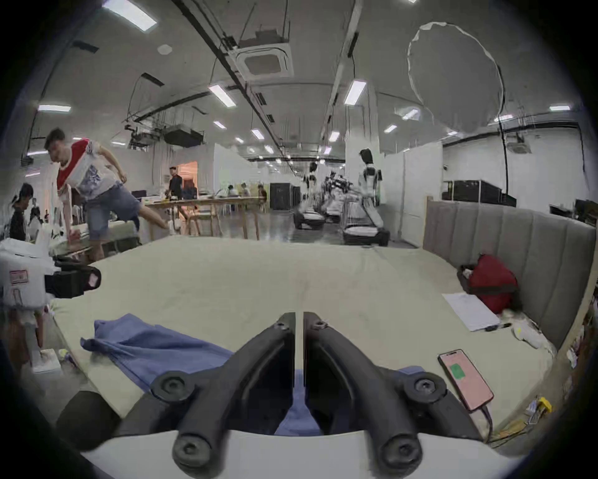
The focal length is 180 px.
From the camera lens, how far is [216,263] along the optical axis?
756 millimetres

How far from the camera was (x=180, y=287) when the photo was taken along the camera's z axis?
1.689ft

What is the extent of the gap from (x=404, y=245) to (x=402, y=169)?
146.7 cm

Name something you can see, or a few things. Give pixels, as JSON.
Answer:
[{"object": "person", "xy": [94, 188]}, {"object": "phone", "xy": [465, 380]}, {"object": "padded headboard", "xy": [517, 246]}, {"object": "red bag", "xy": [491, 284]}]

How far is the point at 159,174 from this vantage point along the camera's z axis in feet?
18.989

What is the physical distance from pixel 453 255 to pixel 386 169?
11.248 feet

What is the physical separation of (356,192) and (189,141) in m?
7.009

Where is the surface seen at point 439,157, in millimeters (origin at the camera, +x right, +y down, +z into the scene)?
(2085, -1228, 1887)

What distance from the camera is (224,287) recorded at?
0.549m

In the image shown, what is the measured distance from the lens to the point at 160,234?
2364 mm

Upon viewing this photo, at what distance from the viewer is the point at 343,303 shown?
0.489 m

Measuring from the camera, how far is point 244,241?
46.12 inches

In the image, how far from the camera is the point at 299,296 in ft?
1.726

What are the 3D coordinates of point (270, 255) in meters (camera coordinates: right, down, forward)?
(-0.145, 0.080, 0.895)

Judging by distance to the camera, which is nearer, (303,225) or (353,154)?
(303,225)

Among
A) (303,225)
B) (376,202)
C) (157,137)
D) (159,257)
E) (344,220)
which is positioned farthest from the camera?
(157,137)

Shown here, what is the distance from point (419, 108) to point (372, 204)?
21.828 ft

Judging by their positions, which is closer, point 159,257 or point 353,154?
point 159,257
